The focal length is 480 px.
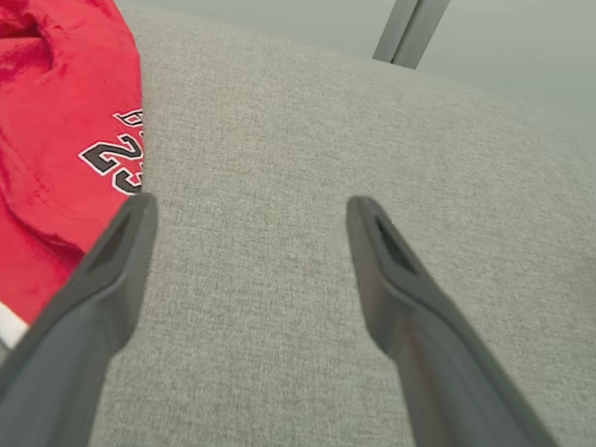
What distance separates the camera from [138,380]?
0.554ft

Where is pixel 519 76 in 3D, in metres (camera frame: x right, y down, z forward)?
(0.359, -0.241, 0.797)

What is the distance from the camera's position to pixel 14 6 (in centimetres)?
24.5

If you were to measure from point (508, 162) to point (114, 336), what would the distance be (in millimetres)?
329

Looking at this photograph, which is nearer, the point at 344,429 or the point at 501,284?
the point at 344,429

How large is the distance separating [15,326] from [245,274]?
94 mm

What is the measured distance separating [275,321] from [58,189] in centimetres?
11.1

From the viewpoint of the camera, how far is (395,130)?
0.336m

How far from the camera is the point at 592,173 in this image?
37.5 centimetres

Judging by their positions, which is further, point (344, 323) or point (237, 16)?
point (237, 16)

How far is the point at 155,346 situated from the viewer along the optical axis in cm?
17.8

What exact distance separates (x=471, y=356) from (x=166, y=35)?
357 millimetres

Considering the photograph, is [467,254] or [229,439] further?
[467,254]

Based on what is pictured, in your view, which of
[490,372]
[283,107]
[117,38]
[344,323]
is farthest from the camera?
[283,107]

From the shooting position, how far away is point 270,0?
2.284ft

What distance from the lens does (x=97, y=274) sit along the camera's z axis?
0.079 meters

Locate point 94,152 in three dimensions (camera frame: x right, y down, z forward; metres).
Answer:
(-0.097, -0.034, 0.213)

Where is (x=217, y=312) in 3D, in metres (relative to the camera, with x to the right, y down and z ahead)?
(-0.033, 0.036, 0.195)

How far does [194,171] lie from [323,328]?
10.4 cm

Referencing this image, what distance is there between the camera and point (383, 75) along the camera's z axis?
41.8cm

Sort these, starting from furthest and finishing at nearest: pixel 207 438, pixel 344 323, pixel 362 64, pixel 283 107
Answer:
pixel 362 64 > pixel 283 107 > pixel 344 323 > pixel 207 438

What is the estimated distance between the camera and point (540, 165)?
0.358m

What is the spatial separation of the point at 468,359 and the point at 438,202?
226 millimetres
